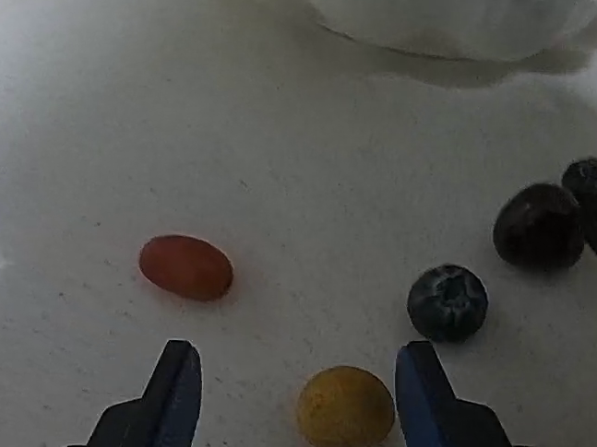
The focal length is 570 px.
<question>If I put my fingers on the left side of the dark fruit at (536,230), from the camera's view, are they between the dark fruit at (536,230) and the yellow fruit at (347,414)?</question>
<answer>Yes.</answer>
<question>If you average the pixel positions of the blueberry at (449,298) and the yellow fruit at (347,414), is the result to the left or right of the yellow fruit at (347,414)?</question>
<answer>Right.</answer>
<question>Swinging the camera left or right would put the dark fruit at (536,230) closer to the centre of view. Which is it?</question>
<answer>Right.</answer>
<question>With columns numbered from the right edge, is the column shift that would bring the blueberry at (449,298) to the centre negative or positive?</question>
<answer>Positive.</answer>
